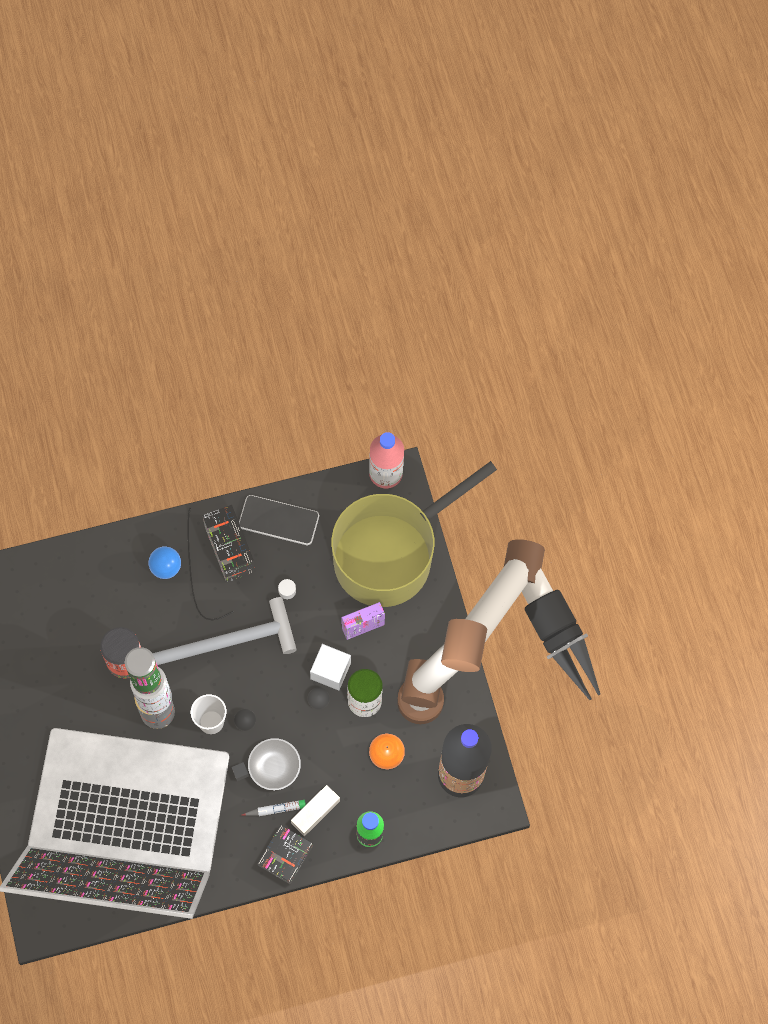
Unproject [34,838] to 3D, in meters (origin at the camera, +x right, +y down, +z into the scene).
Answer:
(-0.660, 0.617, 3.729)

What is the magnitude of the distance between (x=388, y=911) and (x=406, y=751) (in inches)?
33.28

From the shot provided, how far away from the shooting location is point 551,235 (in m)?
5.112

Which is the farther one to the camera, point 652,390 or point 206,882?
point 652,390

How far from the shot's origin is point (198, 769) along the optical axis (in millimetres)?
3778

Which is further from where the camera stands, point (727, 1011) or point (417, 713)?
point (727, 1011)

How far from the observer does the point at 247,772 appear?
3.765m

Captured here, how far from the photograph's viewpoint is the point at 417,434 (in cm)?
491.9

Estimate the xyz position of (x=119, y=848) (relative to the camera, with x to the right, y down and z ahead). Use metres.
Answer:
(-0.499, 0.635, 3.725)

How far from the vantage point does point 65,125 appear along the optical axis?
5200 millimetres

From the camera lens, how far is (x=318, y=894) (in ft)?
14.868

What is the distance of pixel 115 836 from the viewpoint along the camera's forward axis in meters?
3.732

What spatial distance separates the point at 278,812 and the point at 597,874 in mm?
1094

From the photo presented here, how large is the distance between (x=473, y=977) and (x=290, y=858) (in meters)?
0.947

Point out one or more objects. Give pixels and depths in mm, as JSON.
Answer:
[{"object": "pot", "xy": [389, 544], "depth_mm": 3946}]

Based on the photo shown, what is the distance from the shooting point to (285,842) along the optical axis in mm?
3716

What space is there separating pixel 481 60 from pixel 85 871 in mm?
2624

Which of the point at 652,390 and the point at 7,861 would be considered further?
the point at 652,390
